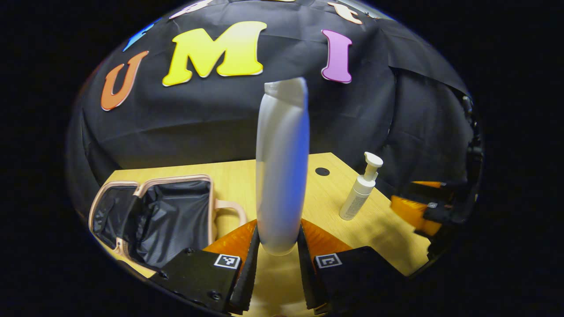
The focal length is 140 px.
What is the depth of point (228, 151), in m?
0.47
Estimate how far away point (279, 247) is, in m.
0.10
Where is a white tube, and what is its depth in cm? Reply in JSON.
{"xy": [282, 163], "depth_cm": 7.7}
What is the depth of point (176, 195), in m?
0.29
